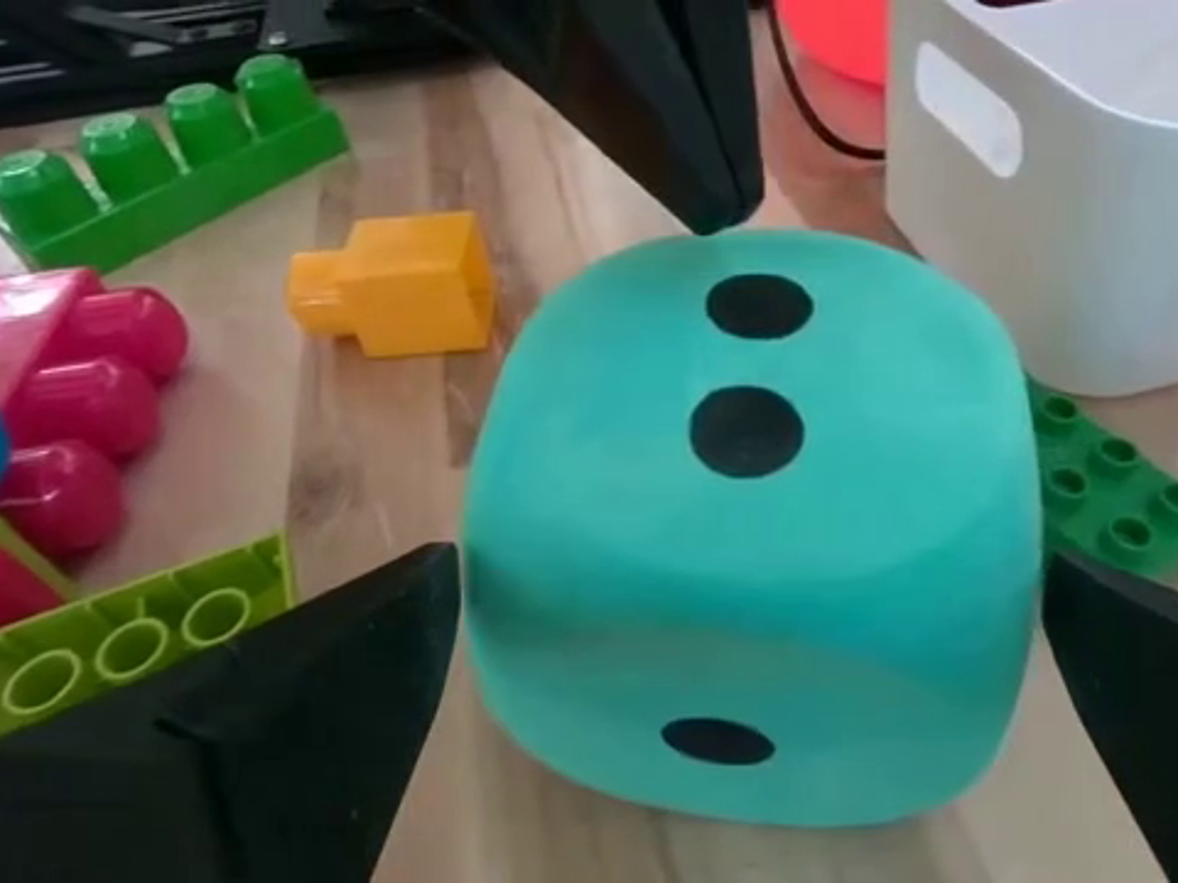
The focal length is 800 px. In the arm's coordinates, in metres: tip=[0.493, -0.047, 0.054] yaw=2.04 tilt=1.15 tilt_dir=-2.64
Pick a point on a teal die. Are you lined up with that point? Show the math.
Teal die: pixel (754, 526)
Spot straight below the gripper: (758, 579)
Offset right in the picture ≈ 0.000 m
Offset up in the picture ≈ -0.001 m
Picture right, in the arm's axes = (cos(yaw), sin(yaw)) = (cos(2.04), sin(2.04)) = (-0.452, 0.892)
Picture up, in the arm's axes = (-sin(yaw), cos(yaw)) = (-0.892, -0.452)
Move = offset right × picture right + offset up × picture up = 0.000 × (-0.452, 0.892) + (-0.001) × (-0.892, -0.452) = (0.001, 0.000) m
New position = tip + move = (0.493, -0.047) + (0.001, 0.000) = (0.494, -0.047) m
Length of the move = √(0.001² + 0.000²) = 0.001 m
Lined up (within 0.02 m)? 0.001 < 0.02, so yes
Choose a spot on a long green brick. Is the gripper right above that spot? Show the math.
Long green brick: pixel (1130, 516)
Spot straight below the gripper: (758, 579)
Offset right in the picture ≈ 0.079 m
Offset up in the picture ≈ 0.042 m
Picture right, in the arm's axes = (cos(yaw), sin(yaw)) = (cos(2.04), sin(2.04)) = (-0.452, 0.892)
Picture up, in the arm's axes = (-sin(yaw), cos(yaw)) = (-0.892, -0.452)
Move = offset right × picture right + offset up × picture up = 0.079 × (-0.452, 0.892) + 0.042 × (-0.892, -0.452) = (-0.073, 0.051) m
New position = tip + move = (0.493, -0.047) + (-0.073, 0.051) = (0.420, 0.004) m
Length of the move = √((-0.073)² + 0.051²) = 0.089 m
Lined up (within 0.02 m)? 0.089 ≥ 0.02, so no
